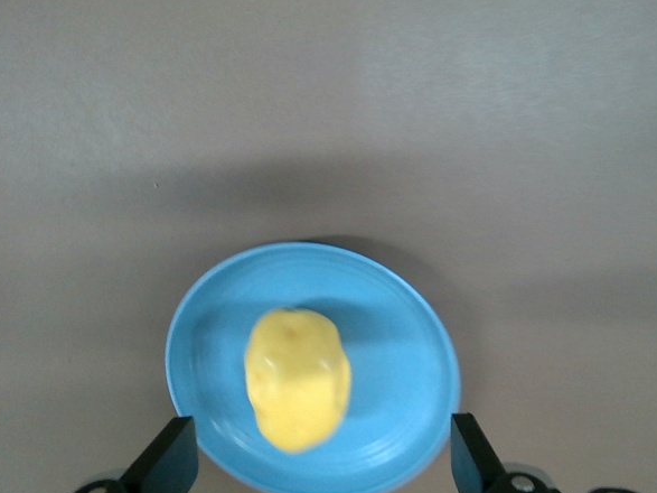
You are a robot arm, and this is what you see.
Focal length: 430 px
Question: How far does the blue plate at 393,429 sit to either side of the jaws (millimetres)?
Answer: 41 millimetres to the right, approximately.

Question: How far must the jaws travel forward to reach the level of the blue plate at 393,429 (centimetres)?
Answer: Approx. 13.8 centimetres.

